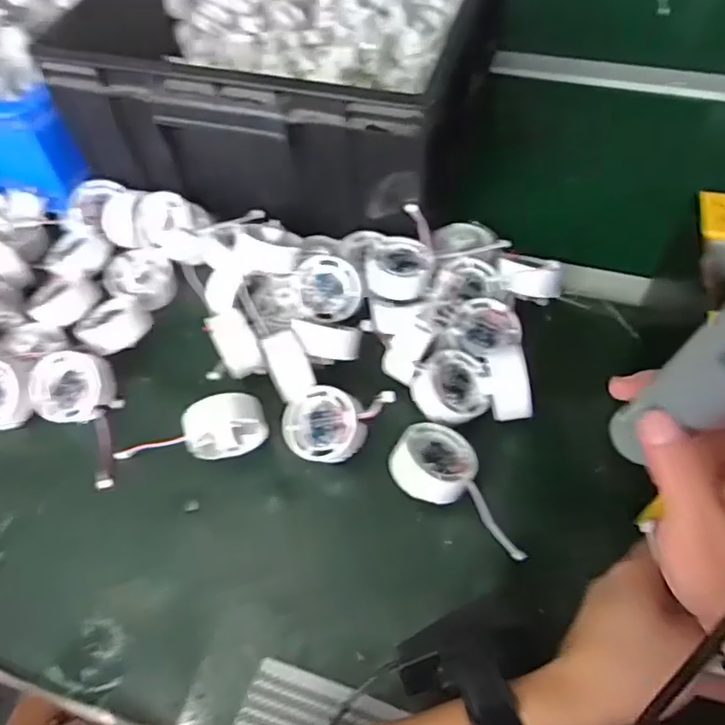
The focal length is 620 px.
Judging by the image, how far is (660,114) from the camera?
720 millimetres

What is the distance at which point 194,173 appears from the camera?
0.575 meters

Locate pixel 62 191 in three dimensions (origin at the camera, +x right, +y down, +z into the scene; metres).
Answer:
(-0.293, -0.168, 0.607)

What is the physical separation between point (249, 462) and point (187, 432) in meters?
0.053

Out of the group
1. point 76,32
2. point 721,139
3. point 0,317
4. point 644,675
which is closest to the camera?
point 644,675

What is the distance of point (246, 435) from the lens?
1.502 feet

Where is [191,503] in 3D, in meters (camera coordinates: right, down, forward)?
(-0.125, 0.104, 0.455)

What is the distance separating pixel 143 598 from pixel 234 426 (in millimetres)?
130

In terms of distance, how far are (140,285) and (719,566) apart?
49.2cm

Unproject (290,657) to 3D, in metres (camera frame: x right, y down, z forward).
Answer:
(-0.046, 0.190, 0.398)

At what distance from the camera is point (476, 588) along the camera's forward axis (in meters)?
0.407

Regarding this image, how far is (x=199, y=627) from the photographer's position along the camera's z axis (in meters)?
0.414

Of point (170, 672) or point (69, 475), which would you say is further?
point (69, 475)

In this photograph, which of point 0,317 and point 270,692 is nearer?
point 270,692

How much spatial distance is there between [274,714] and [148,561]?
13.6 centimetres

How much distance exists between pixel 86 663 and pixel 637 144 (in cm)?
77.3

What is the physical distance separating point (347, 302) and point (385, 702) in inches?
11.49

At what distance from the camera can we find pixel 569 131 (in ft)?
2.696

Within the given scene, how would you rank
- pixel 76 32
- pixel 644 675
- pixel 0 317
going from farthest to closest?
pixel 76 32, pixel 0 317, pixel 644 675

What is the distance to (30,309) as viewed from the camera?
1.772 ft

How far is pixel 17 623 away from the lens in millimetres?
408

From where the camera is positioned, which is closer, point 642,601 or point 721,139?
point 642,601

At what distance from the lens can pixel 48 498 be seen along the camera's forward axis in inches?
18.32
